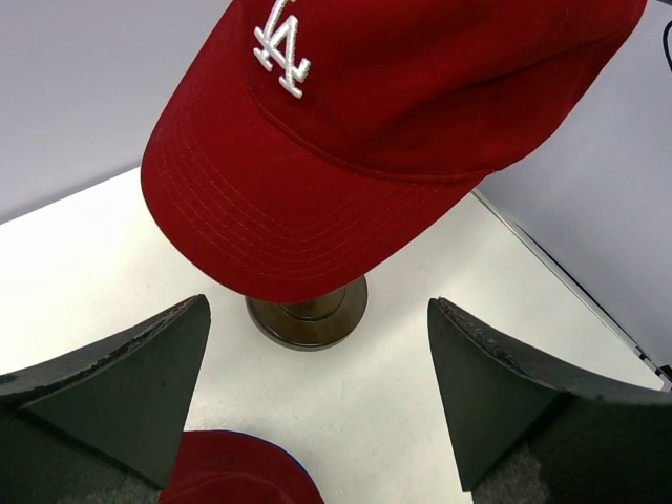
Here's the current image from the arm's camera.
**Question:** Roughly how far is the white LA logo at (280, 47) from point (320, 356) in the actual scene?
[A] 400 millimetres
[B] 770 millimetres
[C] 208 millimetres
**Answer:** A

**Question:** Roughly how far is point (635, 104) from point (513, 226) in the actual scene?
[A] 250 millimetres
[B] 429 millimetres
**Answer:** A

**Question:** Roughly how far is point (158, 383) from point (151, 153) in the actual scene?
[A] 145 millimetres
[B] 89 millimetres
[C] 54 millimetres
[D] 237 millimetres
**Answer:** A

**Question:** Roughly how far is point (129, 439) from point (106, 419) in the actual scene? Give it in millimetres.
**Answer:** 12 millimetres.

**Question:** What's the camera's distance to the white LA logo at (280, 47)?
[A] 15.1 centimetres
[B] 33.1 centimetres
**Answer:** A

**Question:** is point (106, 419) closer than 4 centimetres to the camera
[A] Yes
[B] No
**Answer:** B

